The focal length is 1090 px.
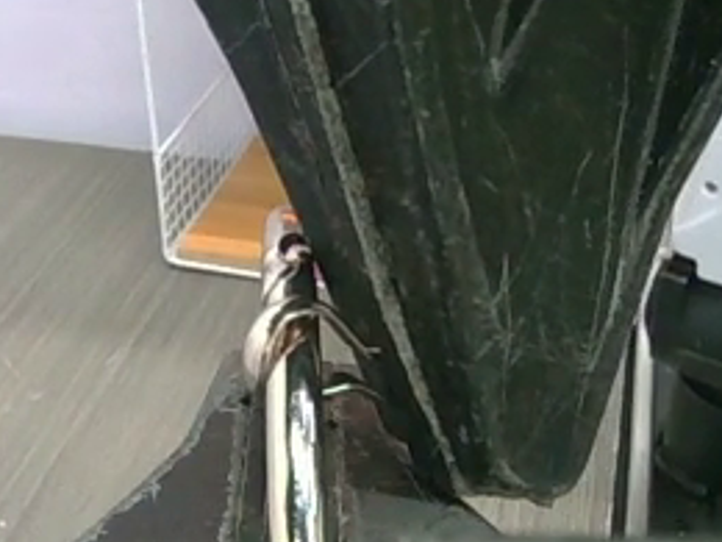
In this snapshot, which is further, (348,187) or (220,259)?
(220,259)

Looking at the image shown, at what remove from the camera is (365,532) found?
0.086 metres

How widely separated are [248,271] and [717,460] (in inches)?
12.38

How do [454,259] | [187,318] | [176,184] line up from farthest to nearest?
1. [176,184]
2. [187,318]
3. [454,259]

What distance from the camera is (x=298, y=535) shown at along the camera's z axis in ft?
0.283

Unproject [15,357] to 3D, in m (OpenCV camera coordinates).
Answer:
(-0.205, 0.051, 0.639)

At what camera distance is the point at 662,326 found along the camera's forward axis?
480 mm

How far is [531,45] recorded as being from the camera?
3.30 inches

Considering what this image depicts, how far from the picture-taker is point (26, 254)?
729mm

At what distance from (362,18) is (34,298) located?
64.3cm

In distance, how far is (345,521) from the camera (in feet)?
0.290

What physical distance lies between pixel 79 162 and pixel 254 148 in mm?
139

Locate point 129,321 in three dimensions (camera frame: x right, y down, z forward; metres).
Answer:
(-0.143, 0.031, 0.668)

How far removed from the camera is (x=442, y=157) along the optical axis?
0.266 feet

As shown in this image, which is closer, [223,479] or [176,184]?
[223,479]

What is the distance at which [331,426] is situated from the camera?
114 millimetres

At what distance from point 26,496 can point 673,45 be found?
0.513m

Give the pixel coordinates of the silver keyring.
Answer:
[301,465]
